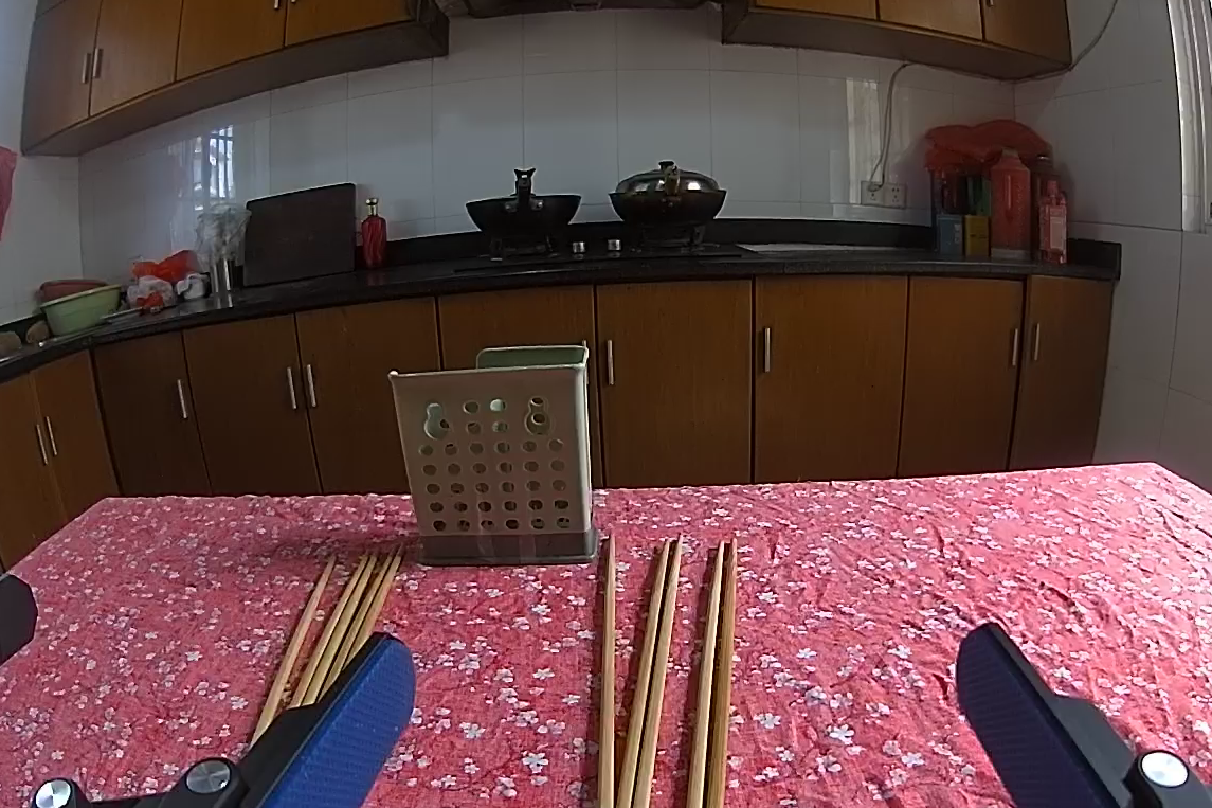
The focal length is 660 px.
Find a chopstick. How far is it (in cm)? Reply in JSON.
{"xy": [715, 592], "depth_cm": 39.6}
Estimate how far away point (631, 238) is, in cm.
167.6
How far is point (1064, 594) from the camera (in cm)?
37.9
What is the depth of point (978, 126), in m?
1.853
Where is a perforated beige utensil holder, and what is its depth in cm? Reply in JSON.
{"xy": [490, 440], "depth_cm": 40.8}
